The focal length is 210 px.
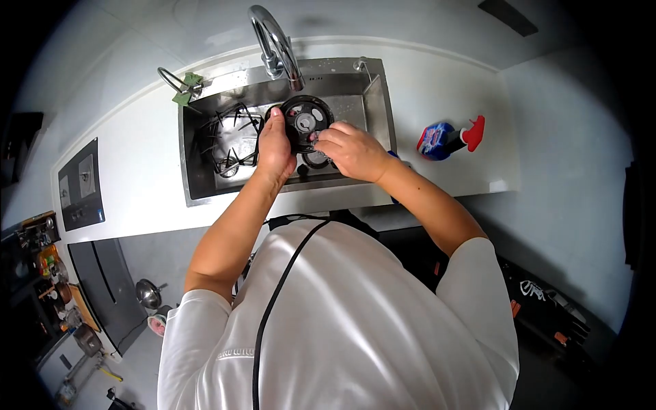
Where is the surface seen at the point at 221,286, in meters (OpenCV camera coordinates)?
(-0.164, 0.120, 0.310)

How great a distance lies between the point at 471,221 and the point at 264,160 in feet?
1.294

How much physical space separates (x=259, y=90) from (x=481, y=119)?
0.793 m

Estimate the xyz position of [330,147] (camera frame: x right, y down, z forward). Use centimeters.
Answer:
(2.1, -12.2, 36.8)

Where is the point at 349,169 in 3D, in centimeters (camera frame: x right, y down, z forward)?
(5.6, -8.3, 37.7)

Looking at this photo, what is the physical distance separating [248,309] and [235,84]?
671mm

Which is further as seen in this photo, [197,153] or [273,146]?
[197,153]

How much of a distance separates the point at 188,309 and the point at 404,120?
29.70 inches

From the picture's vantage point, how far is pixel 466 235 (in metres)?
0.307

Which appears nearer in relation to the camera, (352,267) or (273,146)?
(352,267)

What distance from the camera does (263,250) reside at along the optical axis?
40.0 centimetres

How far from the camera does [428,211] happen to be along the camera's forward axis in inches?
13.48

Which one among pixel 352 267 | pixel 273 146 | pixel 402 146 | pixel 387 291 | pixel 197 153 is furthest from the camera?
pixel 197 153

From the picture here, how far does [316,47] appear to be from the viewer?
54.5cm

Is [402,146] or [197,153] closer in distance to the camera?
[402,146]

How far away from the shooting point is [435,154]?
0.548 metres

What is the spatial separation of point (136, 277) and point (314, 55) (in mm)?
2362

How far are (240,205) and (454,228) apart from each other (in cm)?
38.0

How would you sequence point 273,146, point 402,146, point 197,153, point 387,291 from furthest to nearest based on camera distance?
point 197,153, point 402,146, point 273,146, point 387,291

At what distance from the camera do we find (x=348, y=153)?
1.171ft

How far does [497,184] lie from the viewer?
27.17 inches

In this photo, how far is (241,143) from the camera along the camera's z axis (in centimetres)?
80.6

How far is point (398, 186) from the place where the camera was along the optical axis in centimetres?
37.3
